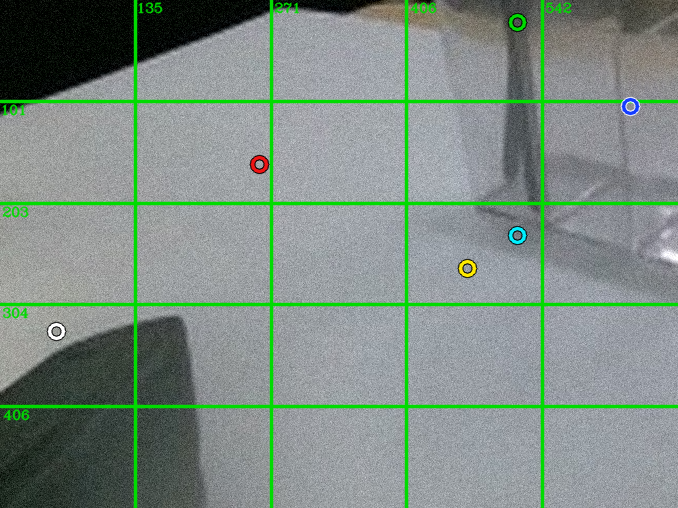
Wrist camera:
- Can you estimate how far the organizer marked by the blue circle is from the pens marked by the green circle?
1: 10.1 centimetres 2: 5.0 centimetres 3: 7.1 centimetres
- 2
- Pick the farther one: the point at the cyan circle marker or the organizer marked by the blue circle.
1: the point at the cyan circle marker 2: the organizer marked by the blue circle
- 1
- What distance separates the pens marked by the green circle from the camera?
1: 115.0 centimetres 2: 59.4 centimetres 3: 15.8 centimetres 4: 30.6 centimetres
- 4
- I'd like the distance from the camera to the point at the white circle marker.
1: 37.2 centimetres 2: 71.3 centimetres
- 1
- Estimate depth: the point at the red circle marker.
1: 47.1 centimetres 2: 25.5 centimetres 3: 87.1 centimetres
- 1
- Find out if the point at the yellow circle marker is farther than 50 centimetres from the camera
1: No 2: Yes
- 1
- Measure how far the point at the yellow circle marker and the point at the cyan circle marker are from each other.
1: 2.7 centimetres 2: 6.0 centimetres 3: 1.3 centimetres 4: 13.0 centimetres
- 1
